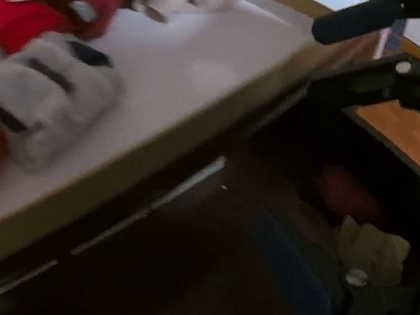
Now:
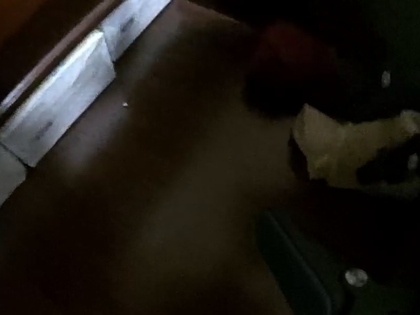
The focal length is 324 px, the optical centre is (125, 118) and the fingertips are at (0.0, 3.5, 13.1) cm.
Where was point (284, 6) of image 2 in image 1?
[348, 156]
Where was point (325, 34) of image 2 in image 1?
[371, 182]
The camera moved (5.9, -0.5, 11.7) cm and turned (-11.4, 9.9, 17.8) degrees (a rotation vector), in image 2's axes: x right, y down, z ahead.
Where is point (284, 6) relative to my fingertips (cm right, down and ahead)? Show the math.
Same point in image 1: (348, 156)
Lens distortion: too large to triangulate
Estimated depth ≈ 20.9 cm
Right of the camera ≈ 11.8 cm
Down from the camera ≈ -8.3 cm
Offset = (right, down, depth) - fingertips = (11.8, -8.3, 20.9) - (0.0, 3.5, 13.1) = (11.8, -11.8, 7.8) cm
Between the fingers? no
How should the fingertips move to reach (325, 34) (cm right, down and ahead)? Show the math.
Same point in image 1: (371, 182)
Lens distortion: too large to triangulate
Estimated depth ≈ 19.8 cm
Right of the camera ≈ 14.7 cm
Down from the camera ≈ -6.2 cm
Offset = (right, down, depth) - fingertips = (14.7, -6.2, 19.8) - (0.0, 3.5, 13.1) = (14.7, -9.7, 6.7) cm
Between the fingers? no
